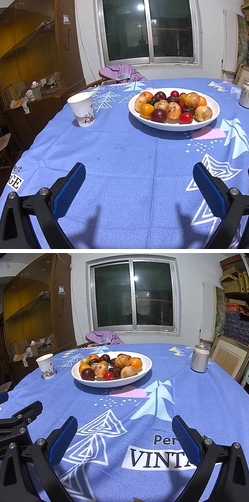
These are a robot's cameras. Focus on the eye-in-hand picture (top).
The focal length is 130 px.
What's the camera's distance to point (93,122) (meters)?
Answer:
~0.376 m
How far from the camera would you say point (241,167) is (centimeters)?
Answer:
~14.9 cm
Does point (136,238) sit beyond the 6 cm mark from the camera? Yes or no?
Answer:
Yes
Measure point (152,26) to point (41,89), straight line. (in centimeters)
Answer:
~149.0 cm
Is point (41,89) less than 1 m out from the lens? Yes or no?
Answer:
No
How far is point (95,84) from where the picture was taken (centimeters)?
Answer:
~120.3 cm
